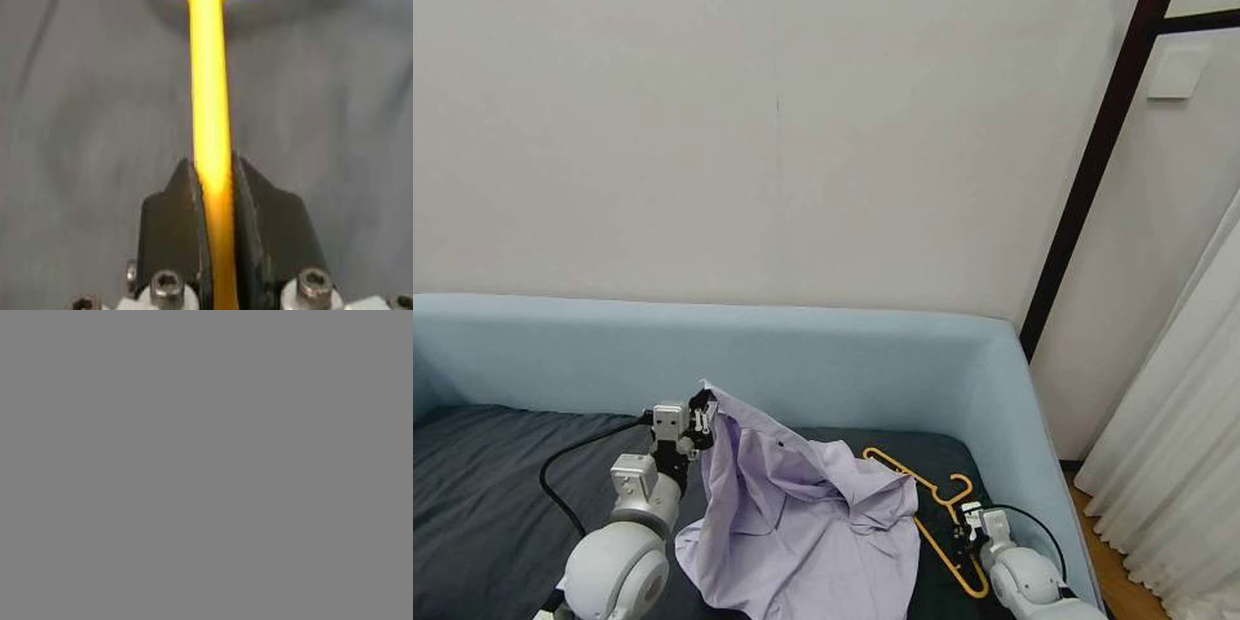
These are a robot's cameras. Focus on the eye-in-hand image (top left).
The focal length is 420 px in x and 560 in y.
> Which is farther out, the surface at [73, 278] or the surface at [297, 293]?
the surface at [73, 278]
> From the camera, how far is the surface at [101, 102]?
roughly 170 millimeters
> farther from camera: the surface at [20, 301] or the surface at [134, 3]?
the surface at [134, 3]
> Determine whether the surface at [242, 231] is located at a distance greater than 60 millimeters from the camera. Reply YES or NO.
YES
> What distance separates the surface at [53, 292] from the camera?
roughly 144 millimeters
